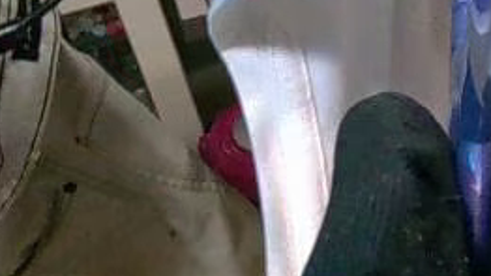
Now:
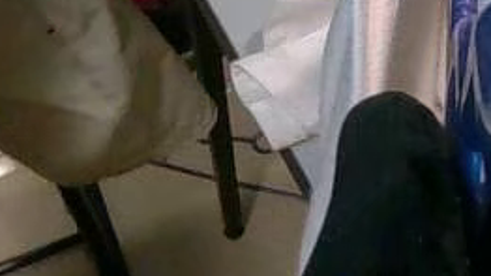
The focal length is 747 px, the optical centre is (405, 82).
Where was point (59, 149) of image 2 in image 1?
out of view
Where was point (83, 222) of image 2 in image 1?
out of view
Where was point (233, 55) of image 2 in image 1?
hidden
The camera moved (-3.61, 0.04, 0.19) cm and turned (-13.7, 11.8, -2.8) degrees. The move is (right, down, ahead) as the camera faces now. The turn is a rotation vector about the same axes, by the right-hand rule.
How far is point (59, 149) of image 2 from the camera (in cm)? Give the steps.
In image 1: out of view, so can't triangulate
Estimated depth ~ 59.5 cm
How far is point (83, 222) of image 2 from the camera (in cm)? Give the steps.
In image 1: out of view, so can't triangulate
Estimated depth ~ 93.7 cm
